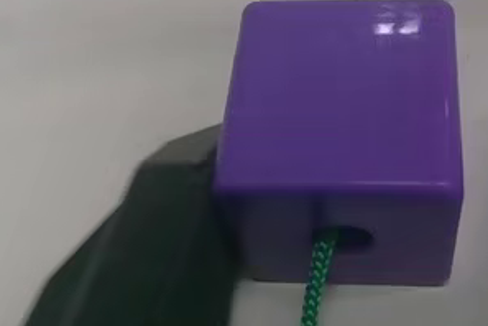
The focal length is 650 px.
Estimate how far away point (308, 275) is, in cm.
8.5
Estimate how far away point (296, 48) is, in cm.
8.5
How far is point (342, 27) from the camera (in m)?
0.086
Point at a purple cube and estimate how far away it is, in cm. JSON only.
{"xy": [344, 132], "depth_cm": 7.6}
